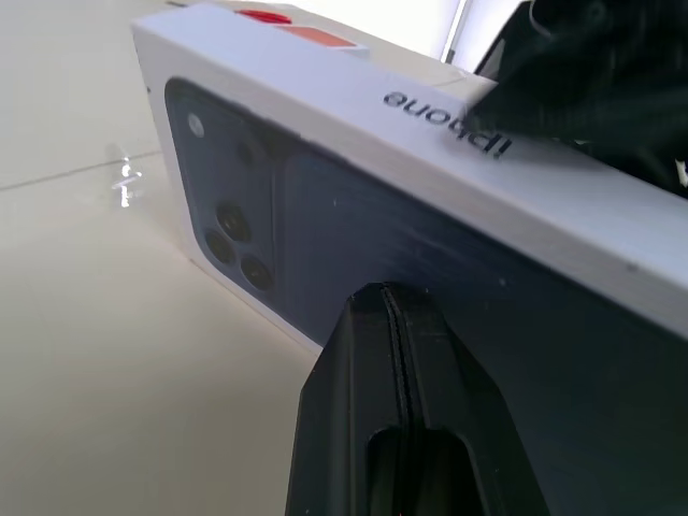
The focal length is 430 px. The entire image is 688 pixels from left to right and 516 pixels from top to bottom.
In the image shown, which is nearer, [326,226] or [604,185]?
[604,185]

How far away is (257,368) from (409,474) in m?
0.092

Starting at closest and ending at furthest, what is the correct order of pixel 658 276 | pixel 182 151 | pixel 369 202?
pixel 658 276, pixel 369 202, pixel 182 151

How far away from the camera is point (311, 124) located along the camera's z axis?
90 millimetres

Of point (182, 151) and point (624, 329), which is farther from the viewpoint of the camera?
point (182, 151)

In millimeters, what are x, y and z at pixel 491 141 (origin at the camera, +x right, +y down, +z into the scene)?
(29, -23, 82)

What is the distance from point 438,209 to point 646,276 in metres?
0.036

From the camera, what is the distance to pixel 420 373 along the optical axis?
0.063m

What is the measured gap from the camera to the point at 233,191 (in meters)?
0.122

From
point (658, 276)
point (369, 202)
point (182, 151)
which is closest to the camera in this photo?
point (658, 276)

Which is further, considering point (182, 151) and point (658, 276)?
point (182, 151)

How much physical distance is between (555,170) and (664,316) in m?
0.030

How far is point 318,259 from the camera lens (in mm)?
113

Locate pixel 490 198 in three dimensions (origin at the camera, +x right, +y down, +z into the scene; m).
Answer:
(0.026, -0.011, 0.074)

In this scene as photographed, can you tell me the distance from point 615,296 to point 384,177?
4.6cm

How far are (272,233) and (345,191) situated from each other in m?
0.035

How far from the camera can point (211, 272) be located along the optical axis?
6.59 inches

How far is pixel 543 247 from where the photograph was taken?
73mm

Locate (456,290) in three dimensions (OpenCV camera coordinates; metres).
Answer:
(0.023, 0.007, 0.089)

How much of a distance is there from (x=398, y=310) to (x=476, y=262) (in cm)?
1.9

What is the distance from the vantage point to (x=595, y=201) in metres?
0.074

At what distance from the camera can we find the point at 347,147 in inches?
3.45

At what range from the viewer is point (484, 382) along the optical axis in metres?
0.064
